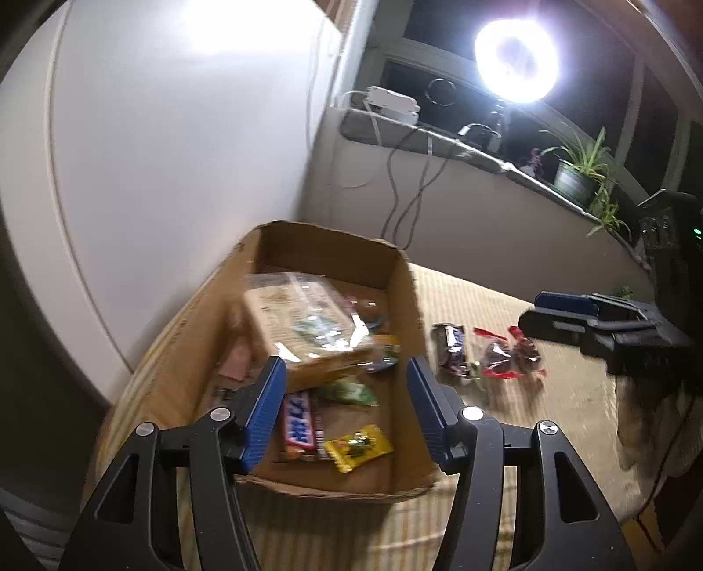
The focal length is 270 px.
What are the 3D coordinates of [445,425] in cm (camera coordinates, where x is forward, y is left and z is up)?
(7.2, -3.1, -4.1)

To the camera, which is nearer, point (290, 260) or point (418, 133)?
point (290, 260)

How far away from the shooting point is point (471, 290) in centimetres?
39.2

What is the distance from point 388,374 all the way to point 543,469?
7.74 inches

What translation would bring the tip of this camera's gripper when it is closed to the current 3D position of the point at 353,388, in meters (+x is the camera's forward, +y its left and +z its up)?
(0.084, -0.006, -0.046)

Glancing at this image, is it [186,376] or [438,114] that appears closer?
[186,376]

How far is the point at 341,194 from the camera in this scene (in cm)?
68.1

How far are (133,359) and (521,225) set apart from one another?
850mm

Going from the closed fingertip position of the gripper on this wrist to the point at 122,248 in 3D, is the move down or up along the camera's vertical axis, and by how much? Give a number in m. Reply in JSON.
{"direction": "up", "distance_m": 0.067}

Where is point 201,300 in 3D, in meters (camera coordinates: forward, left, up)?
(0.182, 0.108, -0.006)

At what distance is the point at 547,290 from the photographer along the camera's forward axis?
722mm

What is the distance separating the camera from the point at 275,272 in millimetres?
317

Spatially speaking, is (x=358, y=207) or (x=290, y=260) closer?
(x=290, y=260)

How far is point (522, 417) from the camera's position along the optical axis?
0.228 metres

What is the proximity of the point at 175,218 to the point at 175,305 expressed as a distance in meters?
0.095

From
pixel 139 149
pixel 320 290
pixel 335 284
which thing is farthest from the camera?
pixel 335 284

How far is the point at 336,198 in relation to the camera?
688 mm

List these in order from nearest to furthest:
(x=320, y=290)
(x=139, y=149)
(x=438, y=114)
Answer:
1. (x=139, y=149)
2. (x=320, y=290)
3. (x=438, y=114)

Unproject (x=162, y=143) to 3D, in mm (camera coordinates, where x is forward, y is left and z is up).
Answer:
(152, 145, 116)

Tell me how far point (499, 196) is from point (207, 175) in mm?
666

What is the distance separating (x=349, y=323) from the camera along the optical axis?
218mm

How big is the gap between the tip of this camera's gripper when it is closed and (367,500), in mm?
76

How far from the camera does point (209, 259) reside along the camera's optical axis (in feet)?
0.988

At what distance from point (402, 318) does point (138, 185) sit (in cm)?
25.9

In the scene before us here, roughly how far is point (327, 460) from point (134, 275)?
20.8 cm

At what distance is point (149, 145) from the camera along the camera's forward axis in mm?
139

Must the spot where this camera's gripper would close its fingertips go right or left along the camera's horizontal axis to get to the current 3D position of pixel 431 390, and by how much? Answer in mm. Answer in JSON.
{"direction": "right", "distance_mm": 31}
